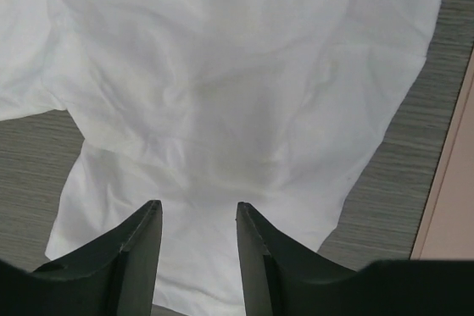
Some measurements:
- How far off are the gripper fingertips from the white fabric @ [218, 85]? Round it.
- Distance is 8 centimeters.
